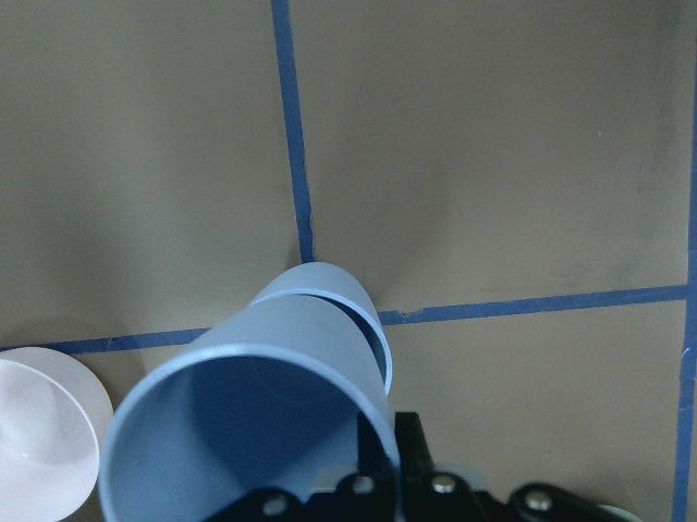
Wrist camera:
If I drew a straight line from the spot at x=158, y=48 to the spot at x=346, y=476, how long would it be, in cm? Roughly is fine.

approximately 27 centimeters

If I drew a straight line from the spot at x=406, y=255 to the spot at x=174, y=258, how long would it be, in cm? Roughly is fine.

approximately 15 centimeters

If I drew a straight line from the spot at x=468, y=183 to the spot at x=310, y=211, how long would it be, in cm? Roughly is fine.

approximately 10 centimeters

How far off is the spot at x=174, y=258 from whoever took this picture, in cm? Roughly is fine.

approximately 32 centimeters

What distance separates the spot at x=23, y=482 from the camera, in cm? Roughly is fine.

approximately 34 centimeters

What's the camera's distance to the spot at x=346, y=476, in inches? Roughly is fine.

approximately 5 inches

